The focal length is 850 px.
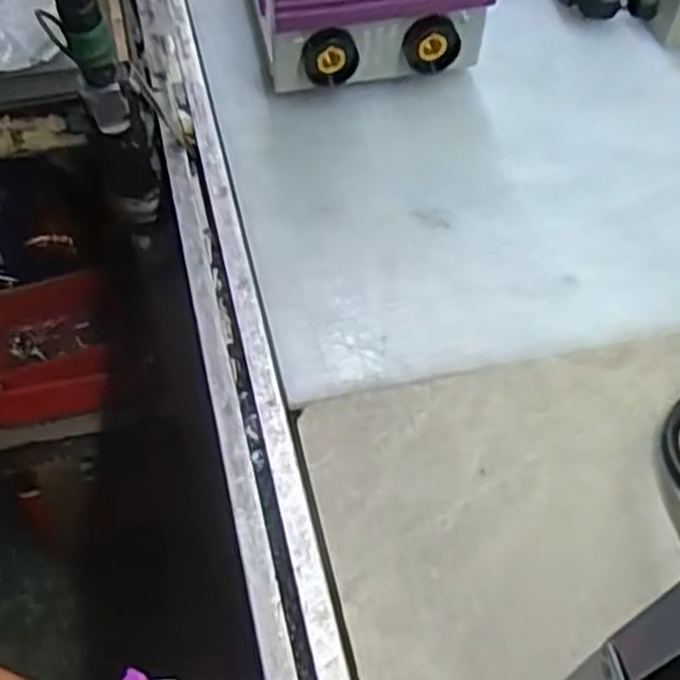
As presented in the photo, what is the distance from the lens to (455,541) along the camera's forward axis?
1.456 feet

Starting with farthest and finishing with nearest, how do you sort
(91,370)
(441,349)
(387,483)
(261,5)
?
(91,370)
(261,5)
(441,349)
(387,483)

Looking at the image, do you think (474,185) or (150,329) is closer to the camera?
(474,185)

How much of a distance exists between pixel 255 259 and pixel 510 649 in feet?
0.921

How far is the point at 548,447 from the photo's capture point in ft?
1.571

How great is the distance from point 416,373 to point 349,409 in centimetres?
4.6

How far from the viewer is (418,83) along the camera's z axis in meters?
0.642

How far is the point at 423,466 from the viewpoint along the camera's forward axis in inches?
18.50

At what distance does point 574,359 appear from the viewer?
517 millimetres

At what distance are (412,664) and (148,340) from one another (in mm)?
597

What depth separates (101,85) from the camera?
0.532 meters

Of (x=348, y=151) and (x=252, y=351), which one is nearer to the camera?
(x=252, y=351)

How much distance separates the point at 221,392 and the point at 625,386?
0.763 ft

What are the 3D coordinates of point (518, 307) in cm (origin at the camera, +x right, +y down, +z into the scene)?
(11.0, -2.0, 54.1)

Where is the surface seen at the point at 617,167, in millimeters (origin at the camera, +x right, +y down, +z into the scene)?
(193, -120, 622)

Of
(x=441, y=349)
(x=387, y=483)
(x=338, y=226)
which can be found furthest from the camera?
(x=338, y=226)

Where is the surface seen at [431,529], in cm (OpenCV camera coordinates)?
(4.7, 9.9, 44.6)

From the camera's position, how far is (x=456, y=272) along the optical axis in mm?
552

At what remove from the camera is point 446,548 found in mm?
441

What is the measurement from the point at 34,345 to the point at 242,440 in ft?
1.692

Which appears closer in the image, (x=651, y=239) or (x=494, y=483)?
(x=494, y=483)

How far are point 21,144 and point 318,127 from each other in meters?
0.220

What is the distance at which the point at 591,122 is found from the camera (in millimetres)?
647
